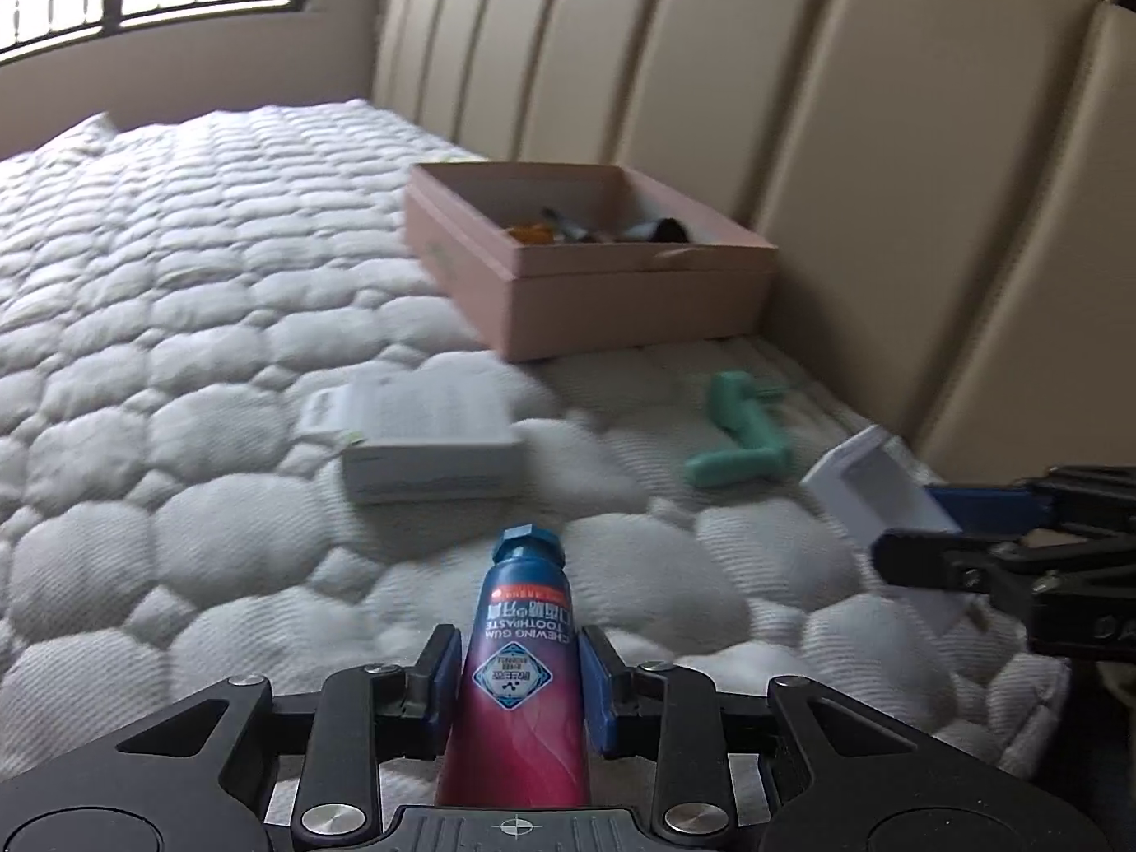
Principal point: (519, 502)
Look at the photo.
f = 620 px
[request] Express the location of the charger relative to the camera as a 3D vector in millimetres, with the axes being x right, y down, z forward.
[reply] (124, 1, 185)
